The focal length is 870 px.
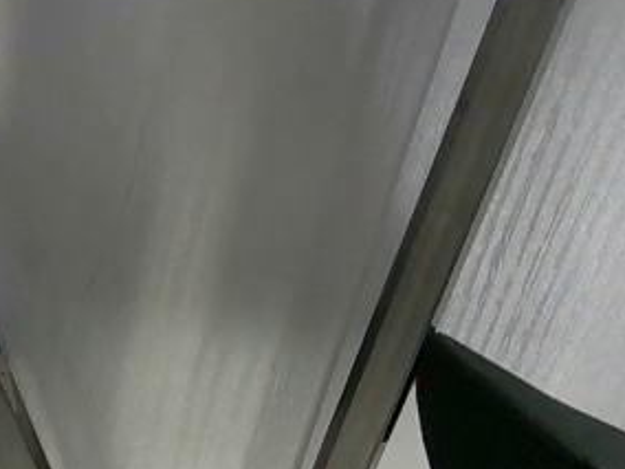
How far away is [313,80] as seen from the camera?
0.433 feet

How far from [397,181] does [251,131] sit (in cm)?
2.5

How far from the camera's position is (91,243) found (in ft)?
0.456

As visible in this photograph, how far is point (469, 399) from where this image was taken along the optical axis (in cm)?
12.8

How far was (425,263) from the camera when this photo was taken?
0.478 feet

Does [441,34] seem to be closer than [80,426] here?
Yes

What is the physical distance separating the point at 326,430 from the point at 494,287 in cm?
3.9

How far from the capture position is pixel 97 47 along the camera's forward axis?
12.6 cm

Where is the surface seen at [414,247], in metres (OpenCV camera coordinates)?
(0.016, 0.002, 0.145)

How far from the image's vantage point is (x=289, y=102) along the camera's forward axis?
5.22 inches

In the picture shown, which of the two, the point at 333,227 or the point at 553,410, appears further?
the point at 333,227

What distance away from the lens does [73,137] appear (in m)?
0.131

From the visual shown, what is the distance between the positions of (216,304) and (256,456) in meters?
0.033

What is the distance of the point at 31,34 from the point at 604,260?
99 millimetres

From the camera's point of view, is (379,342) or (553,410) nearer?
(553,410)

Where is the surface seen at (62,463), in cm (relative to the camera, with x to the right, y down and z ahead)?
(-4.7, 4.3, 15.6)

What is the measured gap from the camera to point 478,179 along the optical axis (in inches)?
5.54

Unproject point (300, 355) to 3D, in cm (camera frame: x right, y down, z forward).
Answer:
(-0.2, 2.1, 15.1)

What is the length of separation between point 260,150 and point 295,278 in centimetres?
2.3

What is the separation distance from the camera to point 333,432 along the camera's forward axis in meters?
0.158
